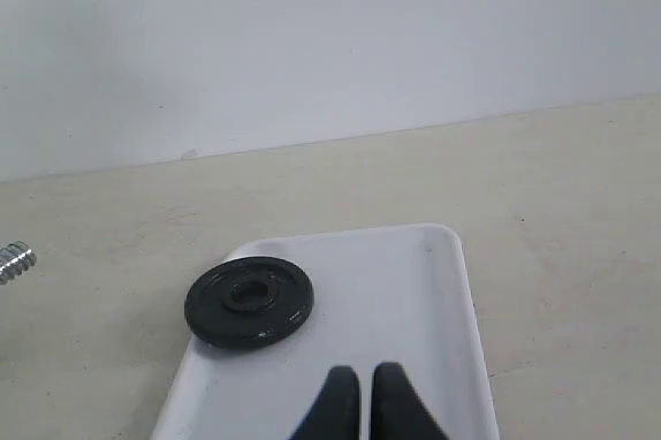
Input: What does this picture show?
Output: A black disc with a raised ring at its centre rests in a shallow white tray on a pale surface, with dark gripper fingers at the bottom edge and a ridged metallic object at the left.
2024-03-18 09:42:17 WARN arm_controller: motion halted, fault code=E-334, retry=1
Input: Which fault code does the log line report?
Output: The fault code is E-334.
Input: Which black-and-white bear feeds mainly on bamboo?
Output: The giant panda
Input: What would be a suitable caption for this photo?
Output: A black disc in a white tray, seen from above a gripper's fingers.
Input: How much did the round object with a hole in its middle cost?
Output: I can't tell its price from the photo.
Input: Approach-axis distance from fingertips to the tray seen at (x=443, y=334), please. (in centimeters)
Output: The tray seen at (x=443, y=334): 23.5 centimetres.
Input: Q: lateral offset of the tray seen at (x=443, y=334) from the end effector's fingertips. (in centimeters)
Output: About 5.5 centimetres to the right.
